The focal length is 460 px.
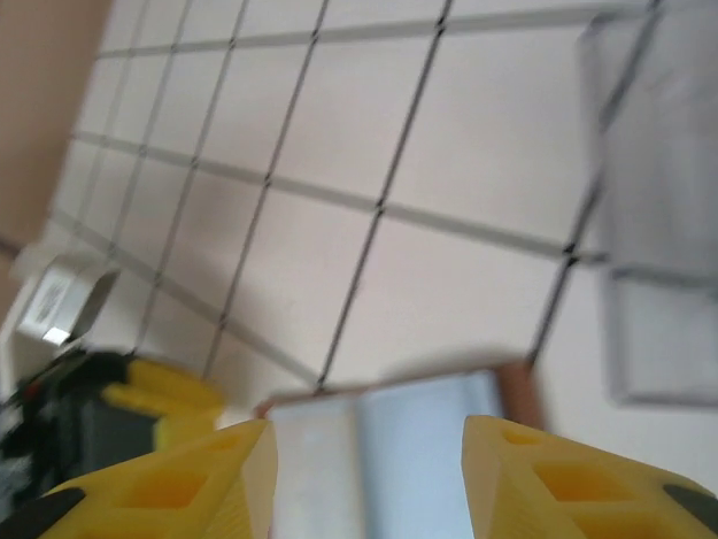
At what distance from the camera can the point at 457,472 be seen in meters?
0.18

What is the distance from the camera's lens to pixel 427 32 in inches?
9.49

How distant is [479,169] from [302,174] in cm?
11.8

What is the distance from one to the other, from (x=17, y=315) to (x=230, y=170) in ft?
0.53

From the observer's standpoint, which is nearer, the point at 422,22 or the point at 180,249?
the point at 422,22

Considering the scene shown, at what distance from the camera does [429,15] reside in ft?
0.80

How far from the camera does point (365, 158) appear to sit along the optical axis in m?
0.25

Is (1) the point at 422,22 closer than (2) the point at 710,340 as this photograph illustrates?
No

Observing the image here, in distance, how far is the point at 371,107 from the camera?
25.7cm

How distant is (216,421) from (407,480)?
0.14 metres

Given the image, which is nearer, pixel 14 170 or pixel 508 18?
pixel 508 18

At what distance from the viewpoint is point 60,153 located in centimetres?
57.5

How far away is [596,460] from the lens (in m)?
0.07

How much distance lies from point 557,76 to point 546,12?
0.03 meters

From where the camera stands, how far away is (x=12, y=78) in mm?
558

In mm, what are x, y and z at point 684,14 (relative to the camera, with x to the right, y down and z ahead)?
(121, -95, 168)

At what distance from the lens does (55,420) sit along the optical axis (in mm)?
226

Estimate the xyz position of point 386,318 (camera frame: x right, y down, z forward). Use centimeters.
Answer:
(1.4, 2.5, 22.7)

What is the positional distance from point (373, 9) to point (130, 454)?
0.28 metres

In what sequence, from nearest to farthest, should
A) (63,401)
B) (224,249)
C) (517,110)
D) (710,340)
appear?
(710,340) < (517,110) < (63,401) < (224,249)

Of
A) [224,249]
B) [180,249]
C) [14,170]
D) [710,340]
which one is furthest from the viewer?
[14,170]

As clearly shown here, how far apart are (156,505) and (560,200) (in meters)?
0.17

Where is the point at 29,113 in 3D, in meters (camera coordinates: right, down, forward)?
(-0.421, -0.200, 0.576)
